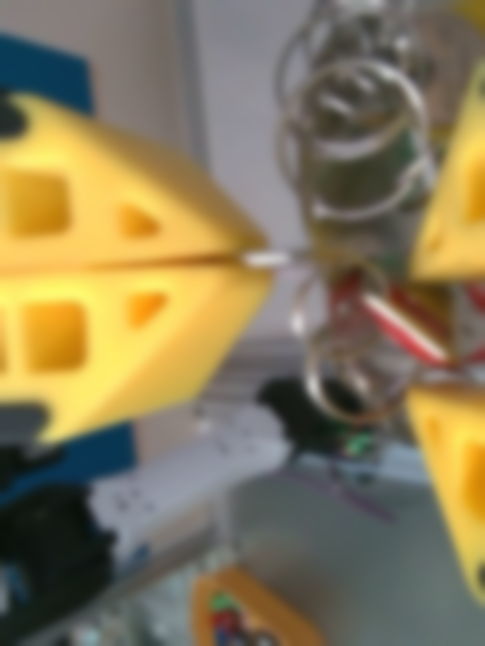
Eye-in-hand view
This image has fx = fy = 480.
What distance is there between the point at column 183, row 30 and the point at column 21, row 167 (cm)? 88.9
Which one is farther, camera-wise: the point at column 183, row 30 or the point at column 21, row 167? point at column 183, row 30
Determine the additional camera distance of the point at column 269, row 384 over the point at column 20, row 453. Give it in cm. 38.3
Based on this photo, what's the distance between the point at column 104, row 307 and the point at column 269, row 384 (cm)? 45.5
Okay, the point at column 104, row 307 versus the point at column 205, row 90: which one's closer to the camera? point at column 104, row 307
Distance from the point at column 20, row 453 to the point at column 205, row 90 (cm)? 72.5
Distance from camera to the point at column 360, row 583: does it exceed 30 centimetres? yes
